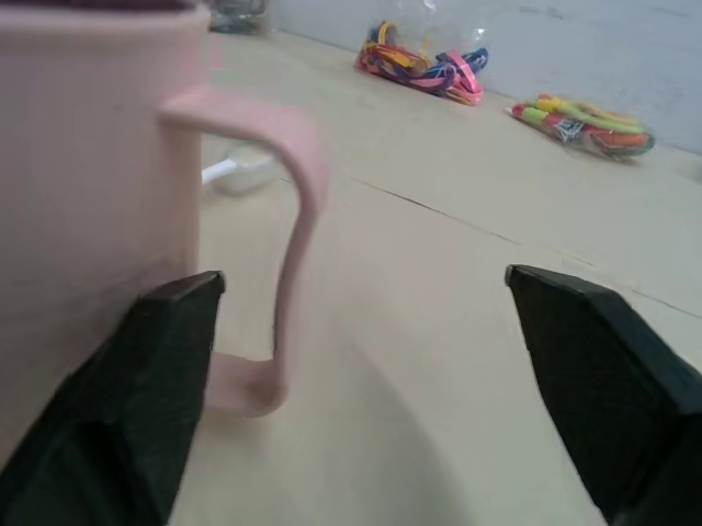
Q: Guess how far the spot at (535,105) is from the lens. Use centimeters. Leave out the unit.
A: 47.7
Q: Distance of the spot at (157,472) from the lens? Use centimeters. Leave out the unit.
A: 6.5
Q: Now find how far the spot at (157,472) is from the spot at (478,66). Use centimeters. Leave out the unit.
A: 58.1
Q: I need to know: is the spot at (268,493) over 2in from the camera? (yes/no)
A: yes
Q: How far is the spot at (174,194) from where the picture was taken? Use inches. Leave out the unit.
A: 3.2
